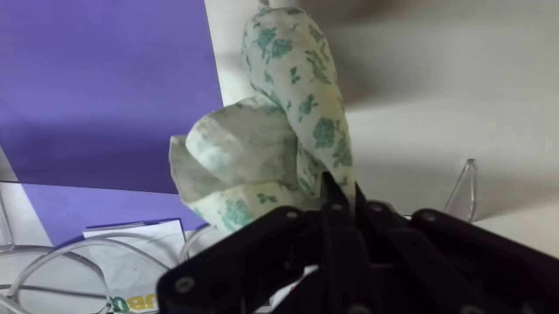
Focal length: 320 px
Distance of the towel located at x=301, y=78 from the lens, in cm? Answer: It's about 16.5 cm away.
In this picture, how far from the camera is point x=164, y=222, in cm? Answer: About 43.0 cm.
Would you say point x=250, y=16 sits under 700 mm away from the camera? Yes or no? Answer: Yes
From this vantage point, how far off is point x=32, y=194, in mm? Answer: Depth: 397 mm.
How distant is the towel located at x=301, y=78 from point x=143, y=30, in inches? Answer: Just about 9.7 in.
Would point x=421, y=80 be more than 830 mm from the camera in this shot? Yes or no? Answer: No
